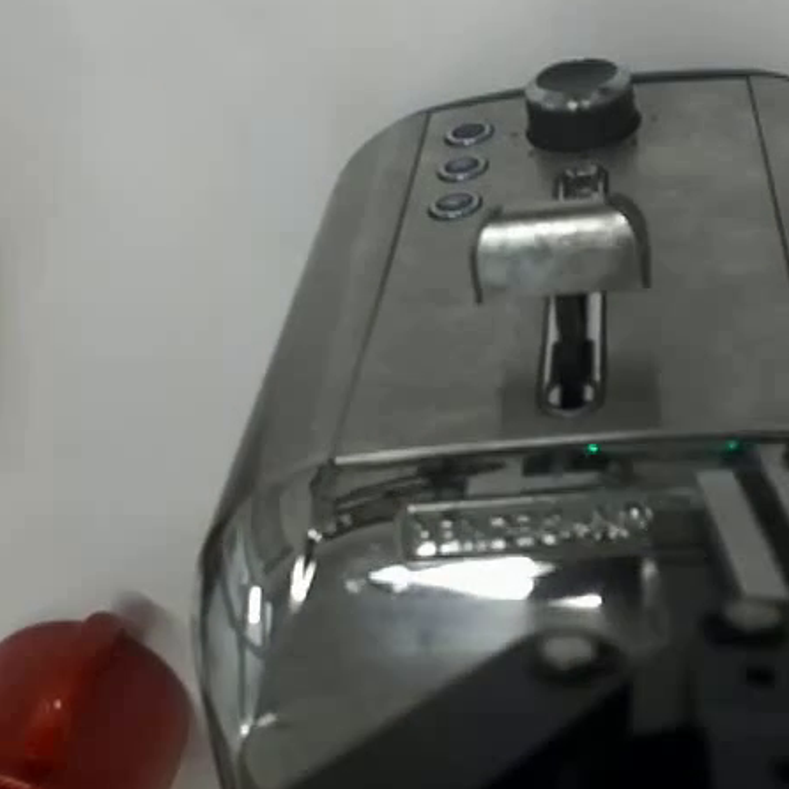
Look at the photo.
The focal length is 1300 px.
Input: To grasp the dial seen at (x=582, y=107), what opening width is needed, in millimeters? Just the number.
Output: 24
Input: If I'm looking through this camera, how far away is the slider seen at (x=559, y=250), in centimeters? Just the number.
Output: 22.3
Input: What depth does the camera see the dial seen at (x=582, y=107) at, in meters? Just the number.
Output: 0.280
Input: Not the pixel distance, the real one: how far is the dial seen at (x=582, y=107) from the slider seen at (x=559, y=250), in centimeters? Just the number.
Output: 7.0
